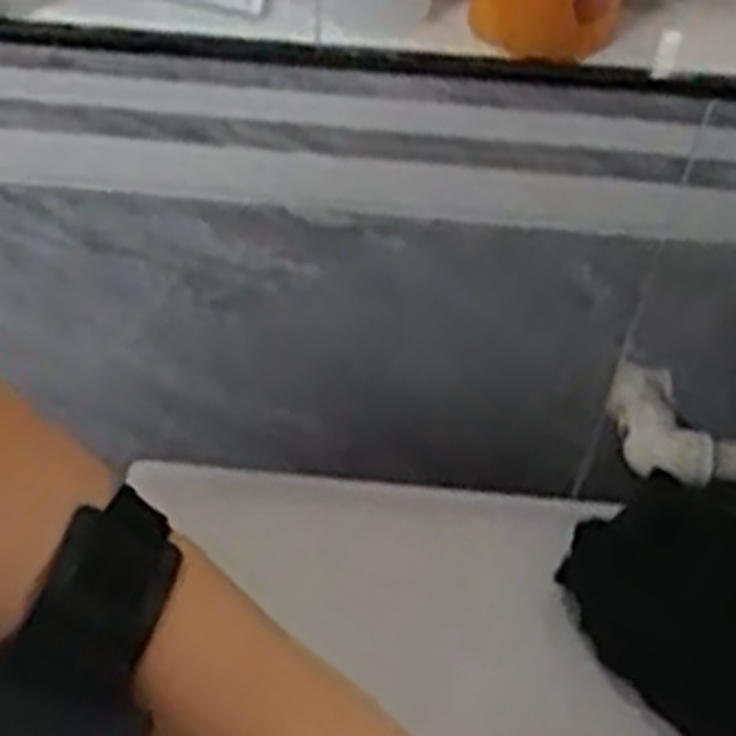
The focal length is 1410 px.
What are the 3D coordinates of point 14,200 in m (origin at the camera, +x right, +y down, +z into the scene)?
(-0.213, -0.101, 0.836)

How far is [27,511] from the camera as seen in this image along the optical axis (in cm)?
42.5

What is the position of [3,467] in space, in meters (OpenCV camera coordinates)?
(-0.111, 0.031, 0.425)

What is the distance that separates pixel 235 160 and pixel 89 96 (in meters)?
0.096

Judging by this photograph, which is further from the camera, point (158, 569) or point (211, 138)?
point (211, 138)

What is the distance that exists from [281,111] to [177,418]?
27.6 cm

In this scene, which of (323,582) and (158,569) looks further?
(323,582)

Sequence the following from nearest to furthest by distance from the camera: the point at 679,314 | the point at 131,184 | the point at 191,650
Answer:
the point at 191,650, the point at 131,184, the point at 679,314

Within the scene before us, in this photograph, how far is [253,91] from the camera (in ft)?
2.547

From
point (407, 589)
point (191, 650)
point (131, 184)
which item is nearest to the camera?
point (191, 650)

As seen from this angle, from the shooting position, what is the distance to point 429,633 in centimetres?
74.2

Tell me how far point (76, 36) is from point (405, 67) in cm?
18.4

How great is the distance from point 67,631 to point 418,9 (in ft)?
1.594

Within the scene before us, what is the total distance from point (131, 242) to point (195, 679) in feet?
1.582

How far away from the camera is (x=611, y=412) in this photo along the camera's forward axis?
97.5 cm

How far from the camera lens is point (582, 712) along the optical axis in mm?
720

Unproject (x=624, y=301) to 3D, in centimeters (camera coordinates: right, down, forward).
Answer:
(16.8, -4.4, 95.3)

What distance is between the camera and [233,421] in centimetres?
98.7

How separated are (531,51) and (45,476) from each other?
52.3 cm

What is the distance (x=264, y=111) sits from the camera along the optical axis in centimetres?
78.8

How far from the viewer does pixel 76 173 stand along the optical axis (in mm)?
820

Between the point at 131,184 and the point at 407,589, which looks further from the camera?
the point at 131,184

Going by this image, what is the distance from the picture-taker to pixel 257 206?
84.6 cm
